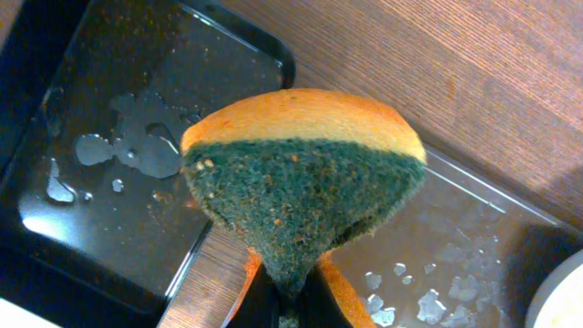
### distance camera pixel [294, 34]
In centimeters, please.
24.6 centimeters, roughly.

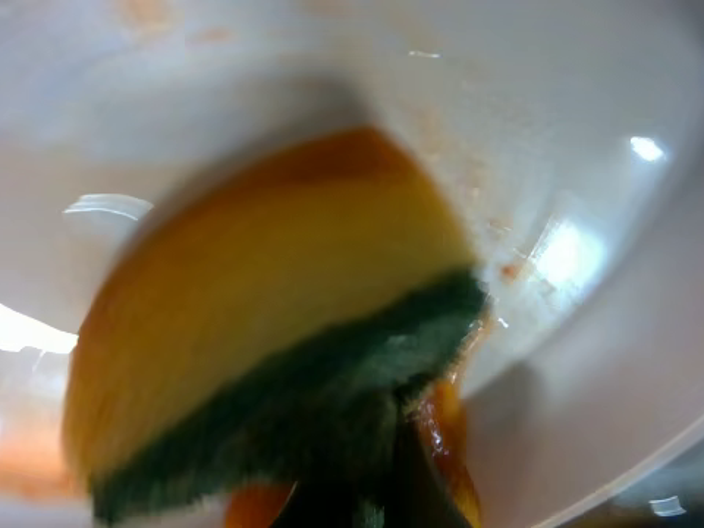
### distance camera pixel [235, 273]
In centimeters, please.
7.1 centimeters, roughly.

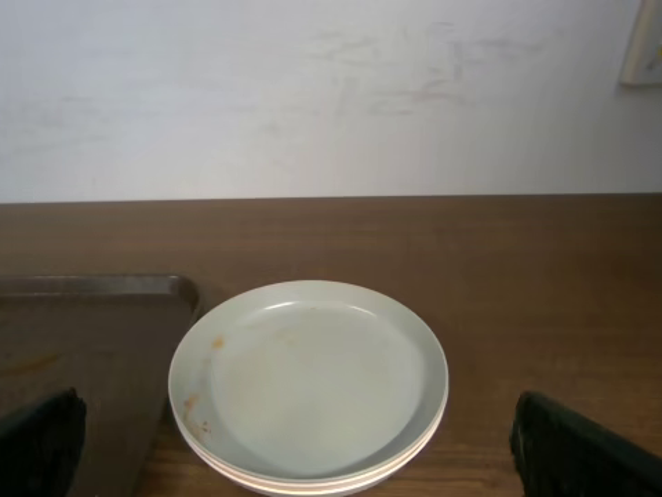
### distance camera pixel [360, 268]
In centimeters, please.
46.7 centimeters, roughly.

